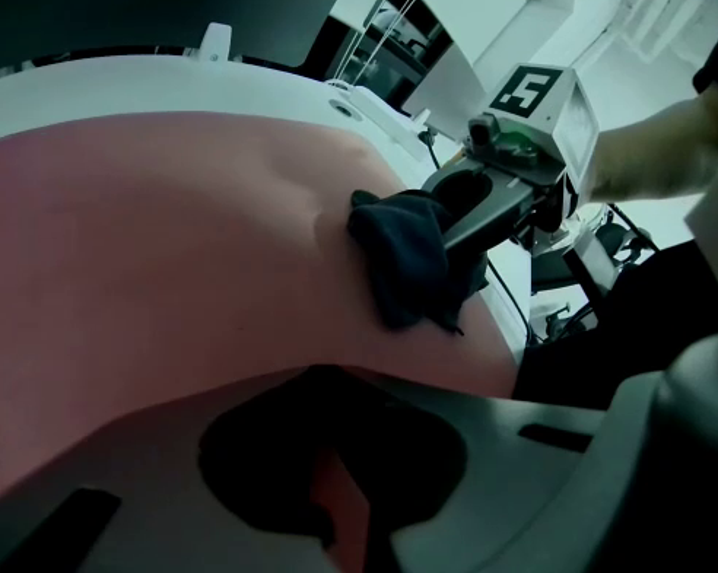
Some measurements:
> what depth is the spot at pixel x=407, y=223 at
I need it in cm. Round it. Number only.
14
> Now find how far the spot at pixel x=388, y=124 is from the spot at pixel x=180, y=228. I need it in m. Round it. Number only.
0.41
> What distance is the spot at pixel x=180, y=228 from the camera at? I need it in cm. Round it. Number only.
9
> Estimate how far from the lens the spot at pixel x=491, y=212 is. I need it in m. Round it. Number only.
0.15
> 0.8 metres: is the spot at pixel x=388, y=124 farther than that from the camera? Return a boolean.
False
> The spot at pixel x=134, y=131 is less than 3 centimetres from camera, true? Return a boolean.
False
